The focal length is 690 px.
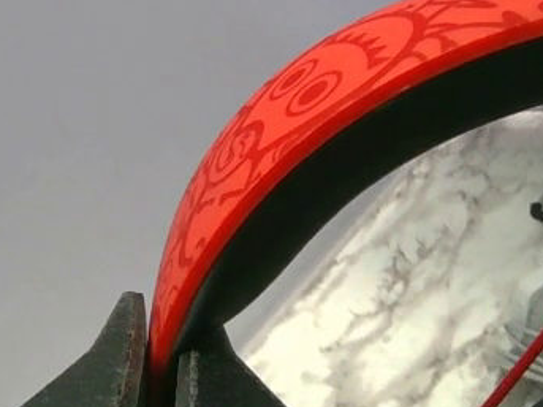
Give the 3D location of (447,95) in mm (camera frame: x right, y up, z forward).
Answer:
(24, 15, 98)

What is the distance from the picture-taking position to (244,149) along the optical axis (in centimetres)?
10.5

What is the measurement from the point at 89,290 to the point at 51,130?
0.523 feet

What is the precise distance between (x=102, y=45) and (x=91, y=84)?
38 mm

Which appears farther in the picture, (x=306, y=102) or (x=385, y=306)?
(x=385, y=306)

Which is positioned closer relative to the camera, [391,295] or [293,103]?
[293,103]

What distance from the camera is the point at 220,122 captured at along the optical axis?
721mm

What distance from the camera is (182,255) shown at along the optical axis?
0.11 meters

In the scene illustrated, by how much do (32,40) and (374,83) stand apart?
0.55 m

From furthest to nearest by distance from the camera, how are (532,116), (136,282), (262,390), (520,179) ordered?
(532,116), (520,179), (136,282), (262,390)

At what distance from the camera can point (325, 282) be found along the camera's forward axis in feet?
2.61

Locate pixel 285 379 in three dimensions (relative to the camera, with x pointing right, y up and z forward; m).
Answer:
(0.013, -0.181, 0.703)

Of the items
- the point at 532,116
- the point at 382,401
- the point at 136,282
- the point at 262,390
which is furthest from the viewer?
the point at 532,116

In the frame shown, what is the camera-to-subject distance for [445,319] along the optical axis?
0.67 m

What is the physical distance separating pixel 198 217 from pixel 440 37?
1.72 inches

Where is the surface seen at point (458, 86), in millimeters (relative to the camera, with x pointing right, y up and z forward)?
(25, 16, 98)

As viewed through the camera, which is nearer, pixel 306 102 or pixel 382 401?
pixel 306 102

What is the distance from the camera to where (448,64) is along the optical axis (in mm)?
95

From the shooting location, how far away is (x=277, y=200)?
0.330 feet

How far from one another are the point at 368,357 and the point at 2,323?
34.9cm

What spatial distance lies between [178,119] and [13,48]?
18.0cm

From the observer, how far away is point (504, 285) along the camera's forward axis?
0.67 metres

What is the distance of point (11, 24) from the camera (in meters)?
0.56
